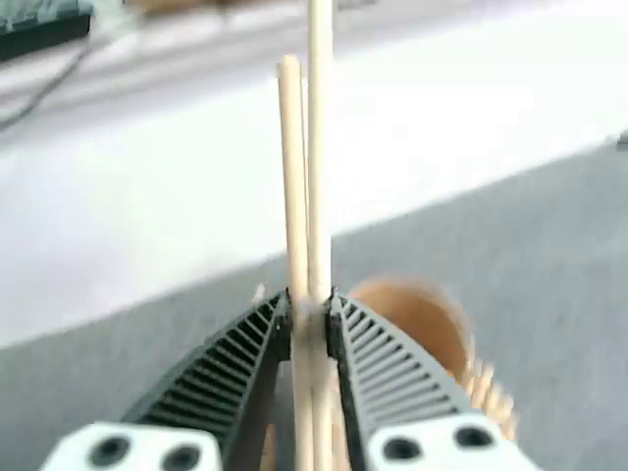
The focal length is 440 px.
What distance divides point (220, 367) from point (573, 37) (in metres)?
0.535

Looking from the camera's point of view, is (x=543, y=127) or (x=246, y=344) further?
(x=543, y=127)

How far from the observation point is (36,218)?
1.275 ft

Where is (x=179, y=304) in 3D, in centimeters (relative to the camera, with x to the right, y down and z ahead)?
(-14.8, 7.6, 48.5)

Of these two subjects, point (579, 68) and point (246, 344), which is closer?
point (246, 344)

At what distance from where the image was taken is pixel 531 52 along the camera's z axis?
0.466 metres

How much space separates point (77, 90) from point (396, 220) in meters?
0.360

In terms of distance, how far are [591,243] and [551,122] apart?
6.29 inches

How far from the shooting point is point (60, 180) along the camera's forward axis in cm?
37.5

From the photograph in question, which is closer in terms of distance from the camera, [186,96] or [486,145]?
[186,96]

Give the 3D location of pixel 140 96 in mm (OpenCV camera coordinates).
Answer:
(-139, -111, 357)

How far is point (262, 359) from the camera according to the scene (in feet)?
0.341

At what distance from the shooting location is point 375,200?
0.521 meters

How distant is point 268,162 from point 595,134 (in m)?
0.448

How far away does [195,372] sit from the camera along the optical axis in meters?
0.096

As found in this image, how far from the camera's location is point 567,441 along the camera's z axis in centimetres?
34.6

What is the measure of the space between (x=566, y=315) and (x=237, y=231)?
0.337 m

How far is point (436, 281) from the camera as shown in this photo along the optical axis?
1.540ft

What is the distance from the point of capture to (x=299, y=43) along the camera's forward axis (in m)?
0.360

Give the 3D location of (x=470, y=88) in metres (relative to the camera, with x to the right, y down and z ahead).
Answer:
(0.165, -0.154, 0.469)

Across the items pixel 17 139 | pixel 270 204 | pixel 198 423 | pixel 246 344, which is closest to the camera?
pixel 198 423

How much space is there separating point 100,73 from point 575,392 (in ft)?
1.471

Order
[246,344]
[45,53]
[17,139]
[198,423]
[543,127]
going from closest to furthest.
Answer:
[198,423]
[246,344]
[45,53]
[17,139]
[543,127]
